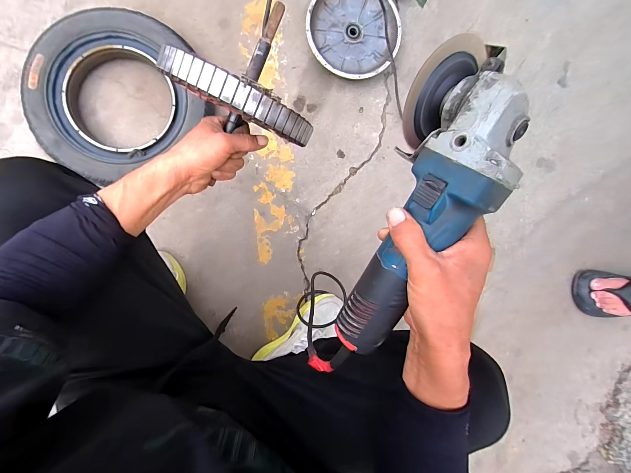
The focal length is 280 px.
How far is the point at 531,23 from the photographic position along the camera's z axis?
27.02 inches

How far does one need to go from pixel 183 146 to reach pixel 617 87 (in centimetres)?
100.1

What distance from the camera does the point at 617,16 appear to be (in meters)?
0.709

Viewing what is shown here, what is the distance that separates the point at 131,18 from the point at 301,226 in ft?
1.798

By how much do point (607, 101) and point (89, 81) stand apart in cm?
120.6

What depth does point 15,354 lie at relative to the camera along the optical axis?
0.698 feet

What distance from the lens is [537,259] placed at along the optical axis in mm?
730

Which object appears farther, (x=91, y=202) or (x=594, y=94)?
(x=594, y=94)

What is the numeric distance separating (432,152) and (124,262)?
357 mm

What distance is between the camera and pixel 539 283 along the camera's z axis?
732mm

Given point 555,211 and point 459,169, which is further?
point 555,211

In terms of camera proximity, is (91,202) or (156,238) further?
(156,238)

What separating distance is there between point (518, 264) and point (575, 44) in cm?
56.3

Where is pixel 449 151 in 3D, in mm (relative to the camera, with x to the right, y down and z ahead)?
(101, -64, 214)

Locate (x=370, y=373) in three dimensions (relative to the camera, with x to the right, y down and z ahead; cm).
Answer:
(6.8, 16.8, 34.9)

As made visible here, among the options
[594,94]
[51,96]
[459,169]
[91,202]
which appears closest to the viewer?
[459,169]

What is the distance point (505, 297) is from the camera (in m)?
0.741

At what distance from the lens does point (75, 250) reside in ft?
0.942

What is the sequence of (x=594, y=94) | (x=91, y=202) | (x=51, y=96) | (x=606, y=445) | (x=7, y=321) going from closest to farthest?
(x=7, y=321) → (x=91, y=202) → (x=51, y=96) → (x=594, y=94) → (x=606, y=445)

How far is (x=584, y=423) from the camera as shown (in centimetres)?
82.5

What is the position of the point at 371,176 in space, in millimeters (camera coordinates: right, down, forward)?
(137, -146, 697)

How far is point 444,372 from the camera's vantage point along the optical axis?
0.237 m

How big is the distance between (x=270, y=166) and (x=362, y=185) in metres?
0.226
